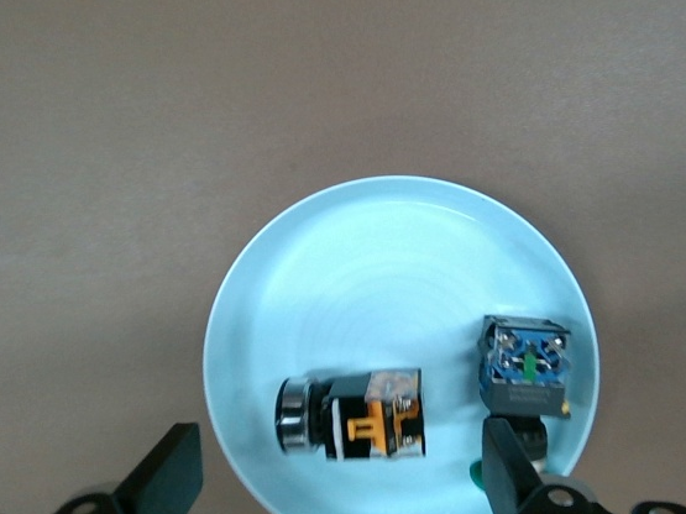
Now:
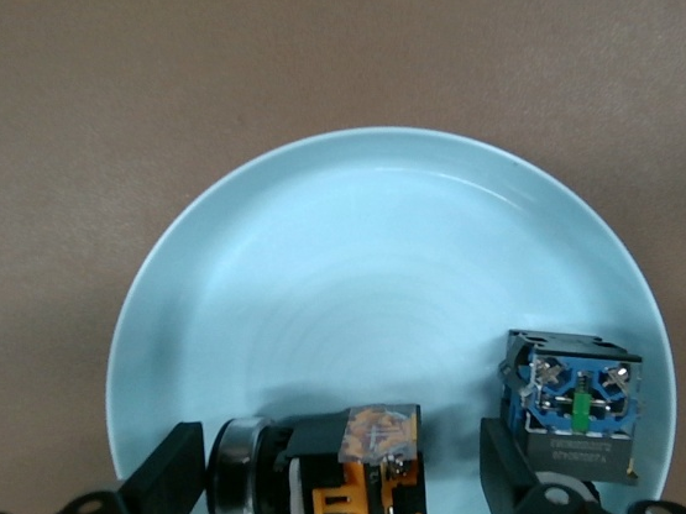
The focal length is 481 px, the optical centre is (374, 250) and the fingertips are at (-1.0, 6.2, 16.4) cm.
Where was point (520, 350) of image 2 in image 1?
[489, 327]
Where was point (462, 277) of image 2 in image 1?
[450, 277]
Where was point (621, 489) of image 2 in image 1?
[559, 422]
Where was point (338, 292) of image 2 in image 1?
[361, 289]
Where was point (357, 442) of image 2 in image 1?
[377, 390]
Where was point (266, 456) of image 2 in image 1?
[314, 401]
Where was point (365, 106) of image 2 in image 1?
[379, 158]
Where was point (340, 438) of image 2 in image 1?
[365, 387]
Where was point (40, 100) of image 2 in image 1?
[150, 155]
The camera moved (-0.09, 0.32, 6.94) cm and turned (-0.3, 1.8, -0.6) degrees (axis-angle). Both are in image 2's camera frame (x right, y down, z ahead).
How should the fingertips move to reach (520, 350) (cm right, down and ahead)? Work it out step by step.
Same point in image 1: (489, 327)
Lens distortion: small
Without the rotation = (489, 327) rotated by (0.3, -1.8, 0.6) degrees = (472, 325)
Parallax in x = 472 - 520 = -48 px
Pixels from centre = 472 - 374 = 98 px
Depth = (focal length * move right - pixels from centre * move ahead) / parallax = (481 * (-0.09) - 98 * 6.94) / (-48) = (-43.29 - 680.12) / (-48) = -723.41 / (-48) = 15.1 cm
Right of the camera = (x - centre x) * depth / focal length = (520 - 374) * 15.1 / 481 = 4.6 cm
Down from the camera = (y - centre y) * depth / focal length = (350 - 250) * 15.1 / 481 = 3.1 cm
From the fingertips = (right, down, depth) - fingertips = (4.6, 3.1, 15.1) - (-1.0, 6.2, 16.4) = (5.6, -3.1, -1.3) cm
Between the fingers? no
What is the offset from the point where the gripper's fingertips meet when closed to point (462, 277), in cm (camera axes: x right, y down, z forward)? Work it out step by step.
Same point in image 1: (450, 277)
Lens distortion: small
Without the rotation = (450, 277) rotated by (0.3, -1.8, 0.6) degrees = (434, 275)
Parallax in x = 434 - 462 = -28 px
Pixels from centre = 434 - 374 = 60 px
Depth = (focal length * move right - pixels from centre * move ahead) / parallax = (481 * (-0.09) - 60 * 6.94) / (-28) = (-43.29 - 416.4) / (-28) = -459.69 / (-28) = 16.4 cm
Right of the camera = (x - centre x) * depth / focal length = (462 - 374) * 16.4 / 481 = 3.0 cm
Down from the camera = (y - centre y) * depth / focal length = (277 - 250) * 16.4 / 481 = 0.9 cm
From the fingertips = (right, down, depth) - fingertips = (3.0, 0.9, 16.4) - (-1.0, 6.2, 16.4) = (4.0, -5.3, 0.0) cm
Between the fingers? no
